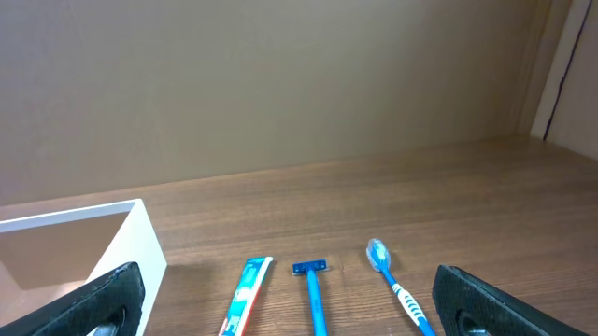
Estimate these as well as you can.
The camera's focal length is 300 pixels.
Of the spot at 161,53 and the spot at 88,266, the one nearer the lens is the spot at 88,266.
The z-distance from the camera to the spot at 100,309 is 7cm.
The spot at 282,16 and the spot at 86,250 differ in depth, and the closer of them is the spot at 86,250.
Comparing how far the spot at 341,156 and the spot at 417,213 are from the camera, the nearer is the spot at 417,213.
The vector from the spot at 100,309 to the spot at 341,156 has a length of 58cm.
